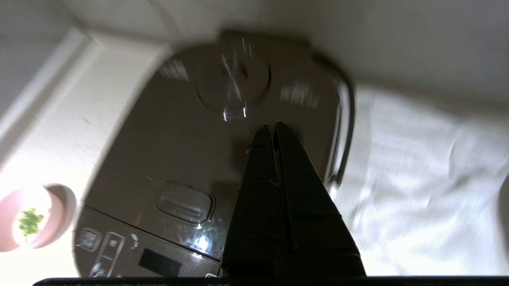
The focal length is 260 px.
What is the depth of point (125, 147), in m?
0.282
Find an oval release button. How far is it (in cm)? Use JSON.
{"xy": [185, 203], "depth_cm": 24.6}
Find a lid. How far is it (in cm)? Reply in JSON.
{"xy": [179, 139], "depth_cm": 27.3}
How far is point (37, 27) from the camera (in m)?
0.566
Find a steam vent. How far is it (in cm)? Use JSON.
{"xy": [234, 79], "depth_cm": 28.7}
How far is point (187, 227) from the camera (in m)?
0.237
